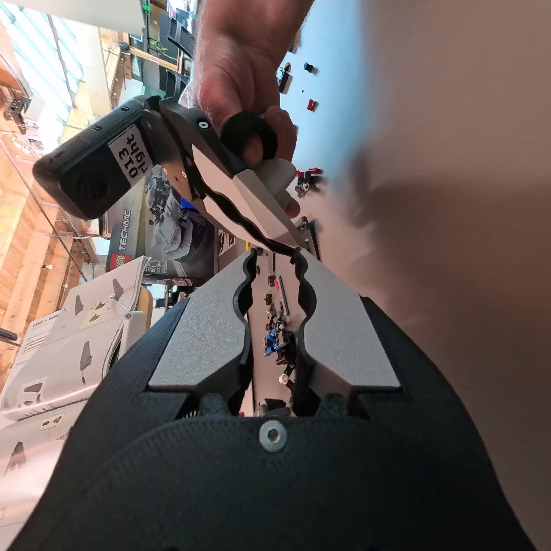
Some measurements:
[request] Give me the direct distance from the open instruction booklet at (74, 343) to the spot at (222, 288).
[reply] It comes to 41.8 cm.
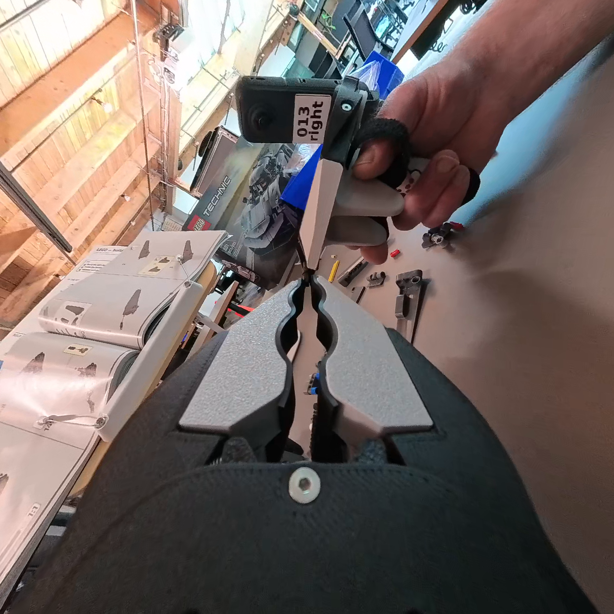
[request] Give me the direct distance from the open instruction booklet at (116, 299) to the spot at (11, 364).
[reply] It comes to 14.5 cm.
